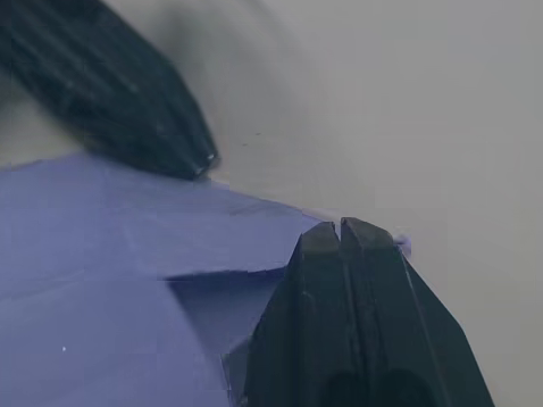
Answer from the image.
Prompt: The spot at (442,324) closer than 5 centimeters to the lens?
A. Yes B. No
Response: B

